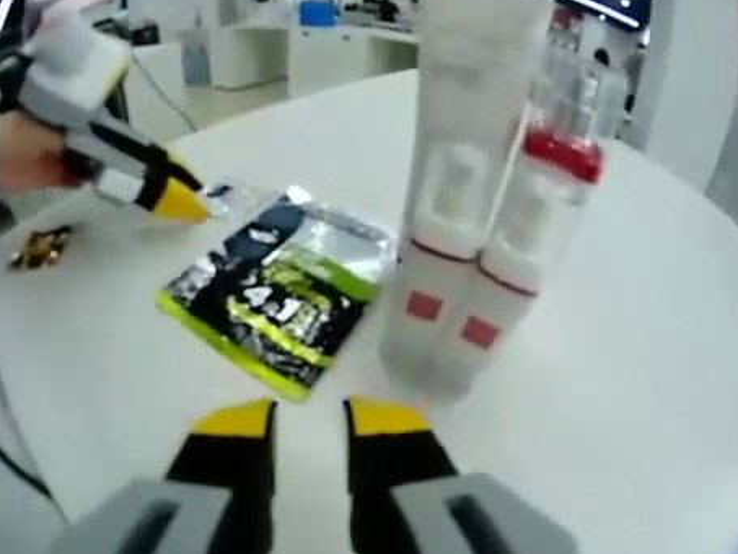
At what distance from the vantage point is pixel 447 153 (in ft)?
0.385

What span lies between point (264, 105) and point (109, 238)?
9.247ft

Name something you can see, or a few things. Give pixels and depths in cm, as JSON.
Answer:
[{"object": "upright tube", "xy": [461, 170], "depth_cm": 11.5}]

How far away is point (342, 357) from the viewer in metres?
0.195

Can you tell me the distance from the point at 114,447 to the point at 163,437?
0.030 metres

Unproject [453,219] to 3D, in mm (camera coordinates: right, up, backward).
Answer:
(32, 21, -123)

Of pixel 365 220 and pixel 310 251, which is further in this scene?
pixel 365 220

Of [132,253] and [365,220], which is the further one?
[365,220]

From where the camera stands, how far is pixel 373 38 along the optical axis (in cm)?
207.9

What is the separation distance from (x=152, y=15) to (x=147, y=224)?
4.014 metres

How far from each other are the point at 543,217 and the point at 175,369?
0.640 ft

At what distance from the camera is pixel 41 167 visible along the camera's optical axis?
163 mm

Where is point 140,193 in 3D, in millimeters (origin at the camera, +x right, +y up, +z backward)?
(-164, 60, -202)

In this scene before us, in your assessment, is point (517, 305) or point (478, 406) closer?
point (517, 305)

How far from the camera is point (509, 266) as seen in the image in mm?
118

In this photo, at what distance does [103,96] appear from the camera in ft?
0.493

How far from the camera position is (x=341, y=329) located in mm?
207

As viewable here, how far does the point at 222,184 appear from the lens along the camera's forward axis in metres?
0.307
